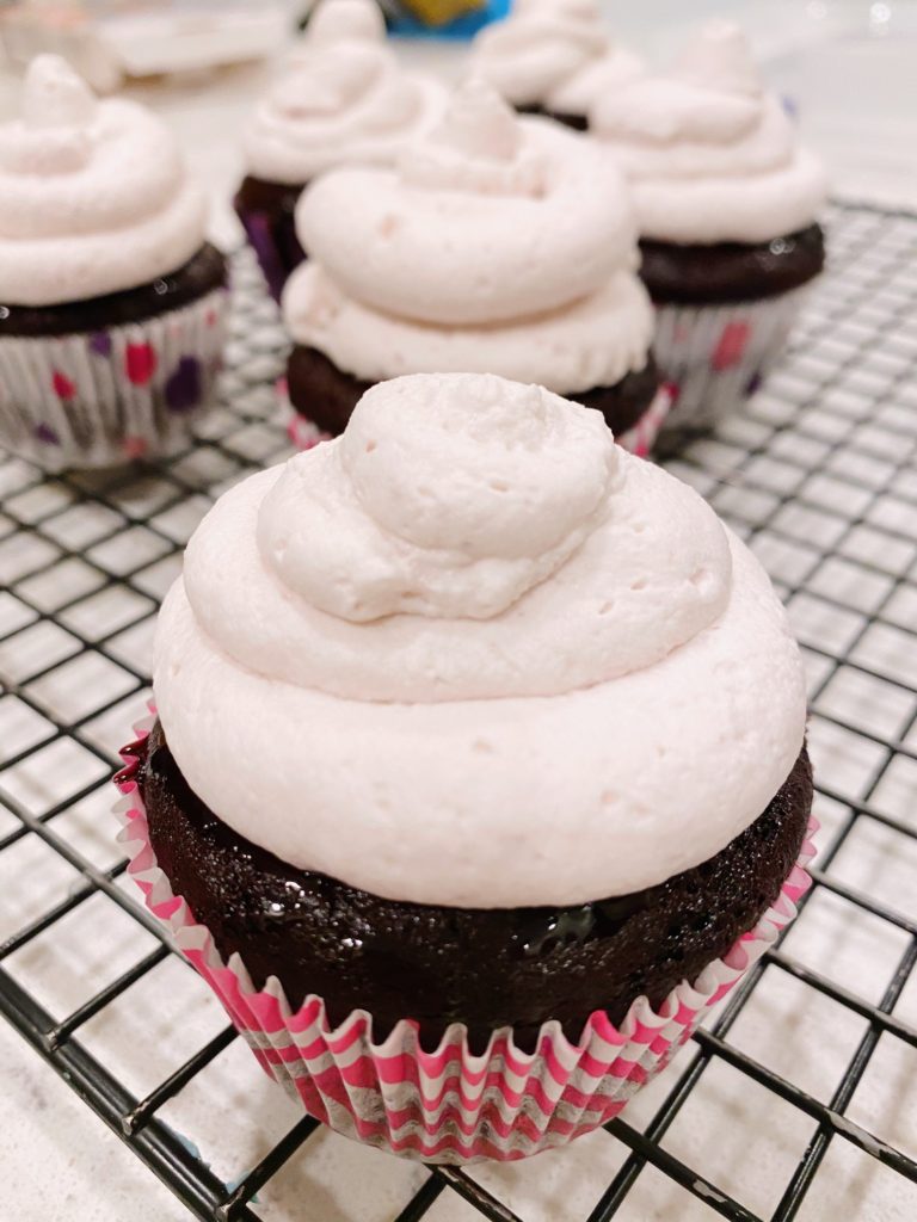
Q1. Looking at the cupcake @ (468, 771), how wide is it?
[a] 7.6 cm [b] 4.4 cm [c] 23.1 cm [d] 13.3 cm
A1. [a]

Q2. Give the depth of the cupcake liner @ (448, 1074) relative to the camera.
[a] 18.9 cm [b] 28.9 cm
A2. [a]

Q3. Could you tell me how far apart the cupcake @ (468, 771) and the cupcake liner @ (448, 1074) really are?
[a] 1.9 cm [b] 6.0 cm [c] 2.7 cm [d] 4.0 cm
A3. [d]

